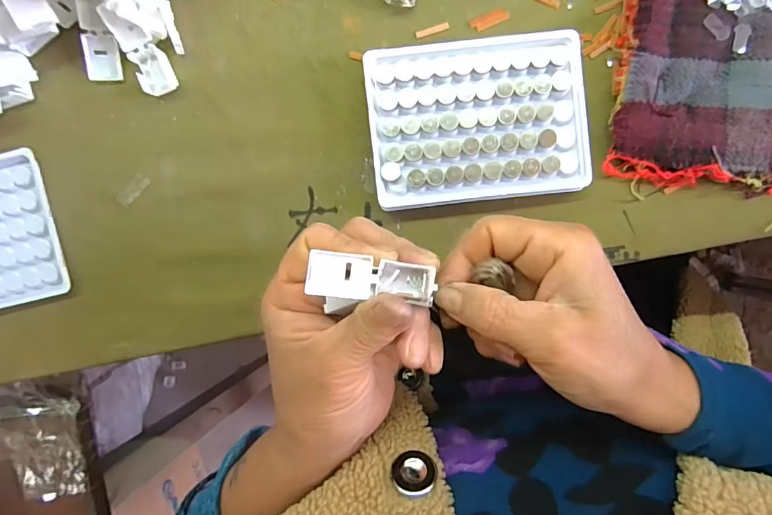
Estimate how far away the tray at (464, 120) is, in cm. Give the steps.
Opposite edges: (369, 136), (587, 113)
Real size ~ 13.4 cm
Size in the image = sqrt((587 - 369)**2 + (136 - 113)**2) = 219 px
Focal length ~ 450 px
Distance from the camera = focal length * real size / size in the image = 450 * 13.4 / 219 = 27.5 cm
